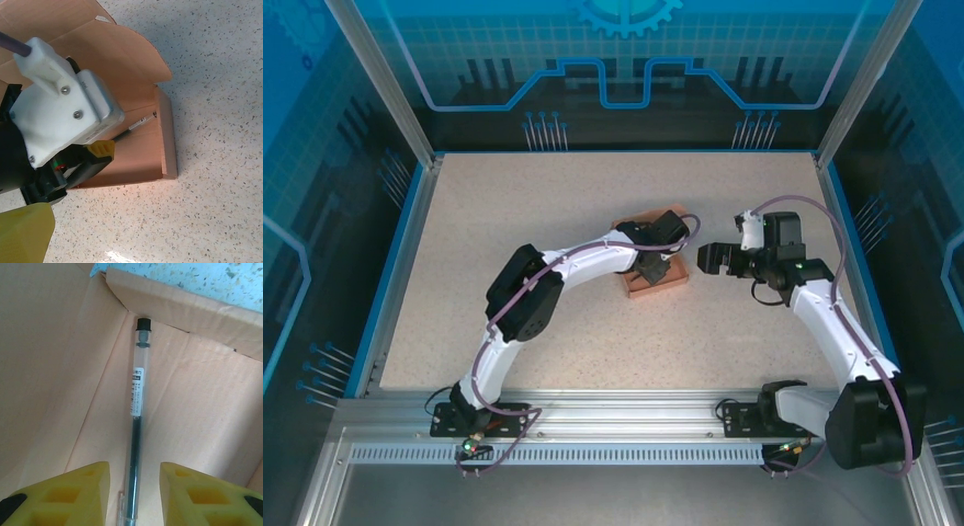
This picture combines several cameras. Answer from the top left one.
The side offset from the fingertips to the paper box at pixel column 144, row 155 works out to 1.7 cm to the left.
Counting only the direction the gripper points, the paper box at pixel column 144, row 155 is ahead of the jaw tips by 16.5 cm.
